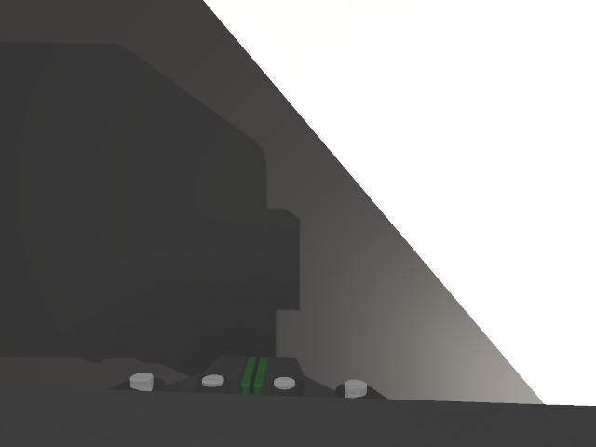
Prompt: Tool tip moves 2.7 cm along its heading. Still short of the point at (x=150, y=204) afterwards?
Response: No

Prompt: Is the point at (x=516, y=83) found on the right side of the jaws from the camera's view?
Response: Yes

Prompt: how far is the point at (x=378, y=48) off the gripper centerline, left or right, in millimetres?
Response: Close to 32 mm to the right.

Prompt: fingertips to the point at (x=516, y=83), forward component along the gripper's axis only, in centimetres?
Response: Close to 1.6 cm.

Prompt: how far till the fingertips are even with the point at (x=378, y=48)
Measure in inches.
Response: 0.6 in or so.

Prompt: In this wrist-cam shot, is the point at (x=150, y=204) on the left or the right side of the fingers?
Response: Left for the point at (x=150, y=204).

